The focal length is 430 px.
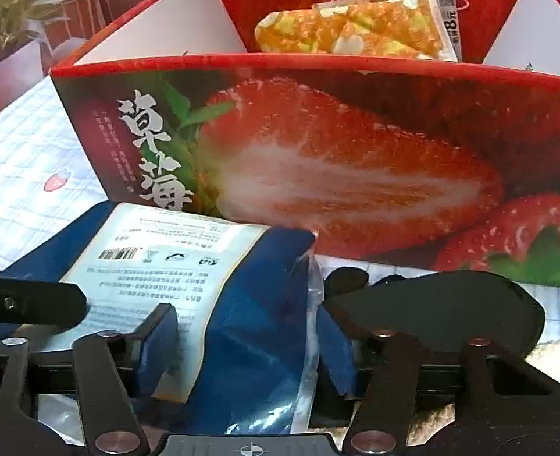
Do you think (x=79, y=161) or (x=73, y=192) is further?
(x=79, y=161)

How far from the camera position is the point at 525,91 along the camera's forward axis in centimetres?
14.6

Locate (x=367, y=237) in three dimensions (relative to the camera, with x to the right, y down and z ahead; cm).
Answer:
(4.8, 0.6, 23.6)

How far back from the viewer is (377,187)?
208 mm

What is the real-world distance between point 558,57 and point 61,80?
297 mm

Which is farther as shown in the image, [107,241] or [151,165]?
[151,165]

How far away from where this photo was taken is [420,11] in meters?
0.309

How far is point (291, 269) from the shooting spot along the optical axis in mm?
167

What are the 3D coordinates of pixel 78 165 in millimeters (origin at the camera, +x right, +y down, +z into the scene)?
(-188, -58, 374)

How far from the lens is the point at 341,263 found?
0.253m

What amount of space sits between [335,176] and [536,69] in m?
0.166

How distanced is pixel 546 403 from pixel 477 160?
137 millimetres

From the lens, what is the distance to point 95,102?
22.2 centimetres

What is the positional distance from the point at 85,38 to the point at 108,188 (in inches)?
20.00

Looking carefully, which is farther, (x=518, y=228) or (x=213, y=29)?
(x=213, y=29)

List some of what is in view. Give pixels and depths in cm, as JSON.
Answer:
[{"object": "orange floral packet", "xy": [361, 35], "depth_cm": 34.1}]

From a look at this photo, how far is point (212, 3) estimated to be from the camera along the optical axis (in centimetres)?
36.7

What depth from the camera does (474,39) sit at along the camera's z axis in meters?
0.333
